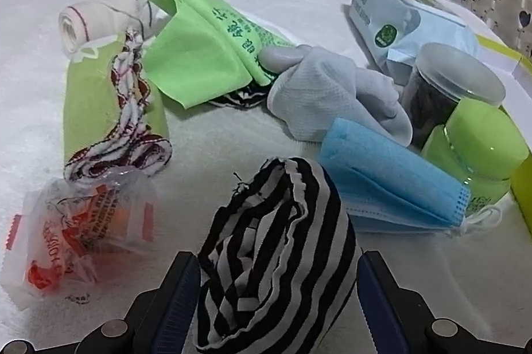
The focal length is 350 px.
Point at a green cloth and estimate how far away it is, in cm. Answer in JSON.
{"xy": [202, 49], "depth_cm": 19.0}
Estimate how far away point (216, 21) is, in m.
0.192
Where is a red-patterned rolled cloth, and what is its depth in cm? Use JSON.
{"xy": [116, 101], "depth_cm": 15.4}
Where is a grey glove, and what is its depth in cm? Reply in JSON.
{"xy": [329, 101], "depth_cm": 19.1}
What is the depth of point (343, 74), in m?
0.190
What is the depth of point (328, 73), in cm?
18.9
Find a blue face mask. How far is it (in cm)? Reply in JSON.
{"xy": [386, 181], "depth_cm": 16.5}
